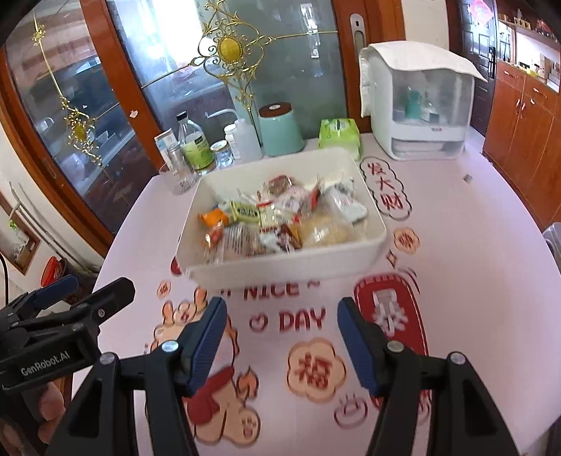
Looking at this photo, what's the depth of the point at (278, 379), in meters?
roughly 0.254 m
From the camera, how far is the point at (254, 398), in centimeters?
roughly 24.1 cm
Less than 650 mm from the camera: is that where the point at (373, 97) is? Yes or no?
yes
